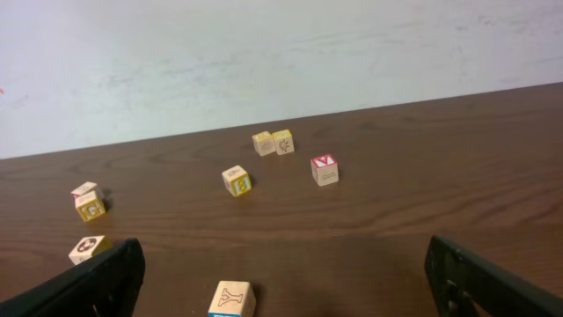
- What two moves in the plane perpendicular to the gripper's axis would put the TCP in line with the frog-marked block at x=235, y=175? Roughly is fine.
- left 63 millimetres and down 118 millimetres
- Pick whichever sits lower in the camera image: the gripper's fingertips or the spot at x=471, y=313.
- the spot at x=471, y=313
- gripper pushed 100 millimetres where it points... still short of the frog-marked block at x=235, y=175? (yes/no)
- yes
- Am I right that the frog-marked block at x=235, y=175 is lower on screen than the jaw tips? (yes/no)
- no
